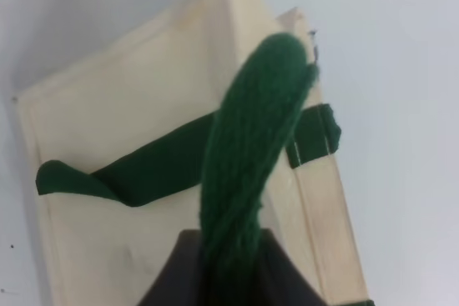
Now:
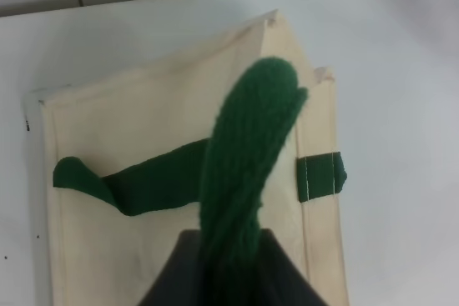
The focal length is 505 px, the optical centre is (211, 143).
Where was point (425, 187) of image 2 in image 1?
[454, 186]
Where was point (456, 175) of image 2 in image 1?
out of view
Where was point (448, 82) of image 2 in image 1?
out of view
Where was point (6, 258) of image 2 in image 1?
[12, 246]
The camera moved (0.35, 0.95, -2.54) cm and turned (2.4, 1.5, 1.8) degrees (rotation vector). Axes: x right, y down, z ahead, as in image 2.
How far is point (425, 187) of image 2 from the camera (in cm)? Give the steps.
Match in image 1: (454, 186)
Lens distortion: small
Without the rotation = (454, 186) rotated by (-2.4, -1.5, -1.8) degrees = (440, 199)
Parallax in x = 440 - 425 = 15 px
Pixels from centre = 440 - 211 = 229 px
Depth = (focal length × move right - pixels from centre × move ahead) / parallax = (505 × 0.35 - 229 × (-2.54)) / 15 = (176.75 - (-581.66)) / 15 = 758.41 / 15 = 50.6 cm
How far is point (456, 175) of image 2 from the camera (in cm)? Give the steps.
Match in image 1: out of view, so can't triangulate
Depth ≈ 50.9 cm
